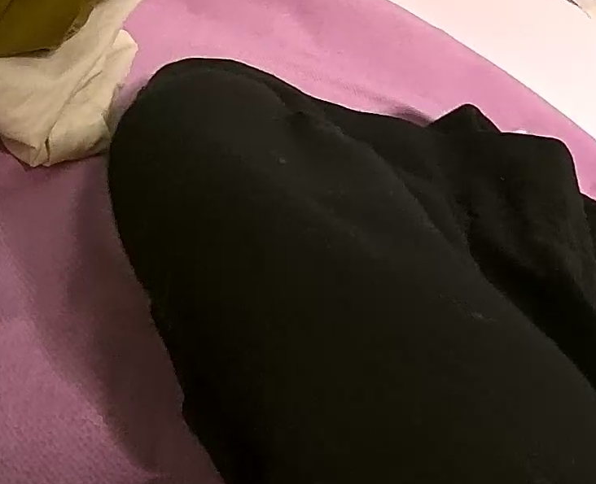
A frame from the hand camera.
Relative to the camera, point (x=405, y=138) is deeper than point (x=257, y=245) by 12.5 centimeters.
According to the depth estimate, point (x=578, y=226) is 21.6 centimeters from the camera.
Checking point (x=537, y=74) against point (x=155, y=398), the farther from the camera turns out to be point (x=537, y=74).
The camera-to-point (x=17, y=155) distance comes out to 15.4 centimeters.
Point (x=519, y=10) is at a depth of 37.1 centimeters.
